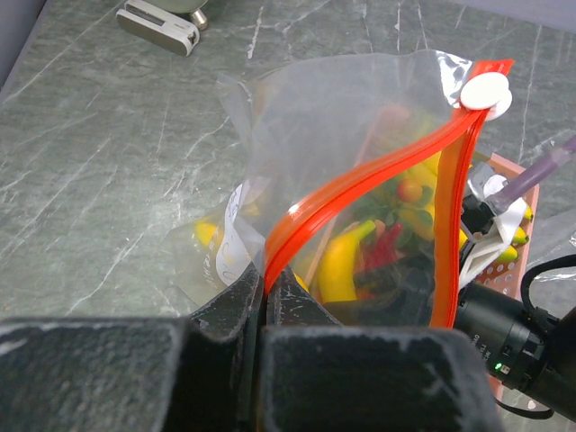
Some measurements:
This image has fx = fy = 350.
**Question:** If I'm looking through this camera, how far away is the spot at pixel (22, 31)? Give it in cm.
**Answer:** about 46.5 centimeters

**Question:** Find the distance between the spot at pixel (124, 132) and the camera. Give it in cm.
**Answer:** about 43.3 centimeters

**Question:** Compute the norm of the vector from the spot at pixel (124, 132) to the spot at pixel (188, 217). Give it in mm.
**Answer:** about 137 millimeters

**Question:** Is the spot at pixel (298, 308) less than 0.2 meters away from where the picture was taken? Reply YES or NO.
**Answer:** YES

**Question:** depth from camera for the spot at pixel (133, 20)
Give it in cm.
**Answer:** about 45.6 centimeters

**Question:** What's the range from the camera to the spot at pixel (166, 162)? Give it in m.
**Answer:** about 0.429 meters

